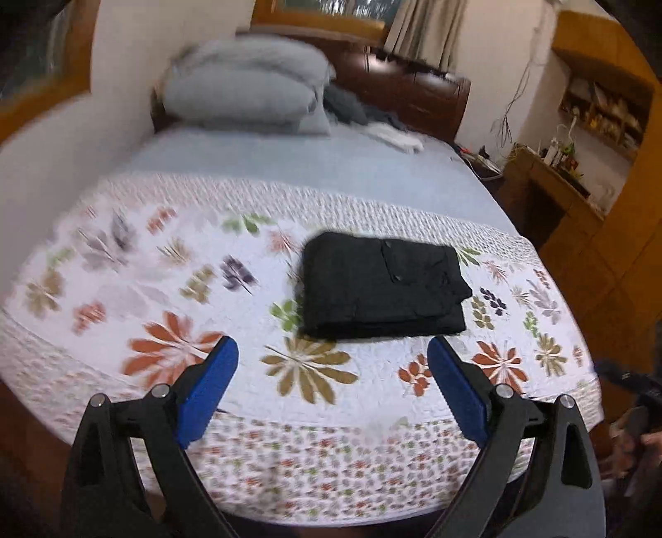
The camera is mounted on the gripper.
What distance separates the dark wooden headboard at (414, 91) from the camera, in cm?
148.8 cm
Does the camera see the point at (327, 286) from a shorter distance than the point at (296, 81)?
yes
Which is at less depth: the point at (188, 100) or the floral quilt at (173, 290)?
the floral quilt at (173, 290)
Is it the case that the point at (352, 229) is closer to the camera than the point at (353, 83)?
yes
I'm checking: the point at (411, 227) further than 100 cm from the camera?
no
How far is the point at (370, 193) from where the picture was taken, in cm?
83.0 cm
